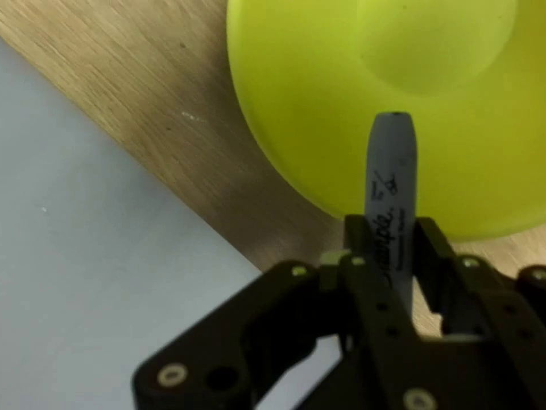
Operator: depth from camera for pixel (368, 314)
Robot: 9.3 cm
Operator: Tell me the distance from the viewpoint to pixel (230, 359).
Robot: 8.8 cm
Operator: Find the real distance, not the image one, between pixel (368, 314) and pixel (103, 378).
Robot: 43.7 cm
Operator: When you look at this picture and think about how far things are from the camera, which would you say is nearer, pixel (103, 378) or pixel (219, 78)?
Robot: Pixel (219, 78)
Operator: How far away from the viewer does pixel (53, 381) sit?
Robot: 47.0 cm
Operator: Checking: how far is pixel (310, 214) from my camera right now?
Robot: 28.1 cm
